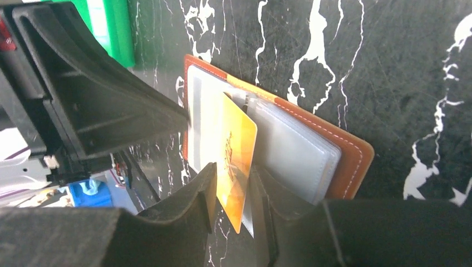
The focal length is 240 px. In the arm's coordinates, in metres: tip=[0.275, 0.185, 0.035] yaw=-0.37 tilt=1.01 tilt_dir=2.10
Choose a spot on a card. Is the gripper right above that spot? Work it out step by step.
Card: pixel (236, 158)
Spot straight below the gripper: (233, 161)
Gap right in the picture ≈ 0.003 m
Gap up in the picture ≈ 0.003 m
Picture right, in the arm's axes = (cos(yaw), sin(yaw)) = (cos(-0.37), sin(-0.37)) = (0.932, -0.362)
Picture up, in the arm's axes = (-sin(yaw), cos(yaw)) = (0.362, 0.932)
Move = gap right × picture right + gap up × picture up = 0.003 × (0.932, -0.362) + 0.003 × (0.362, 0.932) = (0.004, 0.002) m
New position = tip + move = (0.275, 0.185) + (0.004, 0.002) = (0.279, 0.187) m
Distance to move = √(0.004² + 0.002²) = 0.004 m
Lined up (within 0.02 m)? 0.004 < 0.02, so yes
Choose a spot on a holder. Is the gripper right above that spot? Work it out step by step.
Holder: pixel (353, 161)
Spot straight below the gripper: (233, 161)
Gap right in the picture ≈ 0.067 m
Gap up in the picture ≈ 0.020 m
Picture right, in the arm's axes = (cos(yaw), sin(yaw)) = (cos(-0.37), sin(-0.37)) = (0.932, -0.362)
Picture up, in the arm's axes = (-sin(yaw), cos(yaw)) = (0.362, 0.932)
Move = gap right × picture right + gap up × picture up = 0.067 × (0.932, -0.362) + 0.020 × (0.362, 0.932) = (0.070, -0.006) m
New position = tip + move = (0.275, 0.185) + (0.070, -0.006) = (0.345, 0.179) m
Distance to move = √(0.070² + (-0.006)²) = 0.070 m
Lined up (within 0.02 m)? 0.070 ≥ 0.02, so no
